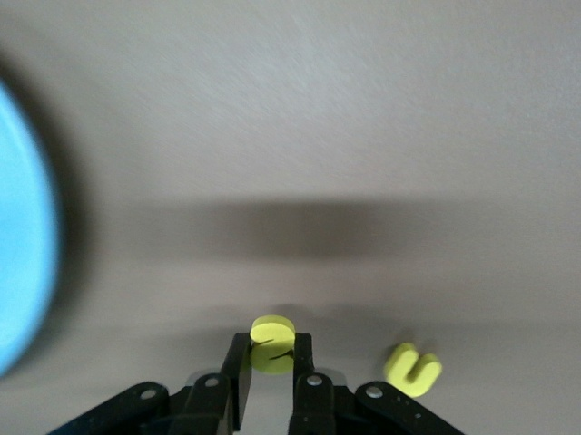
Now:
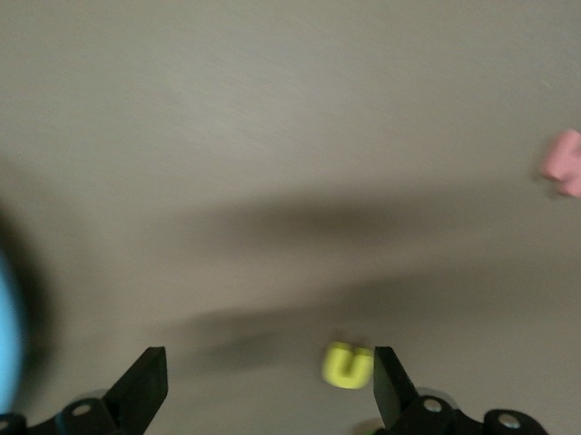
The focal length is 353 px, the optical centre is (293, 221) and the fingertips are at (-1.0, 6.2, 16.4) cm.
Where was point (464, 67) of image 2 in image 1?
out of view
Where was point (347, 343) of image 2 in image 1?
[415, 345]
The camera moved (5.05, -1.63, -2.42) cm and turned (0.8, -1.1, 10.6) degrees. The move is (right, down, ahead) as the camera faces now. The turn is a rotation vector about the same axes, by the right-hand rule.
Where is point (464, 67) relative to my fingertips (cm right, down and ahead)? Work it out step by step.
In image 1: out of view, so can't triangulate
Depth by eye ≈ 18.4 cm
Right of the camera = (x - centre x) × depth / focal length = (464 - 293) × 18.4 / 353 = 8.9 cm
Down from the camera = (y - centre y) × depth / focal length = (67 - 221) × 18.4 / 353 = -8.0 cm
From the fingertips = (right, down, depth) - fingertips = (8.9, -8.0, 18.4) - (-1.0, 6.2, 16.4) = (9.9, -14.2, 2.0) cm
Is that point where the fingertips would close? no
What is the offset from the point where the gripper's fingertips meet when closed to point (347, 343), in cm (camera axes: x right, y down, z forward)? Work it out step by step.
In image 1: (415, 345)
Lens distortion: small
Without the rotation = (415, 345) rotated by (-0.8, 1.1, -10.6) degrees = (445, 326)
Disparity in x = 445 - 347 = 98 px
Pixels from centre = 445 - 293 = 152 px
Depth = (focal length × move right - pixels from centre × move ahead) / disparity = (353 × 5.05 - 152 × (-2.42)) / 98 = (1782.65 - (-367.84)) / 98 = 2150.49 / 98 = 21.9 cm
Right of the camera = (x - centre x) × depth / focal length = (347 - 293) × 21.9 / 353 = 3.4 cm
Down from the camera = (y - centre y) × depth / focal length = (343 - 221) × 21.9 / 353 = 7.6 cm
From the fingertips = (right, down, depth) - fingertips = (3.4, 7.6, 21.9) - (-1.0, 6.2, 16.4) = (4.4, 1.4, 5.5) cm
Is that point where the fingertips would close? no
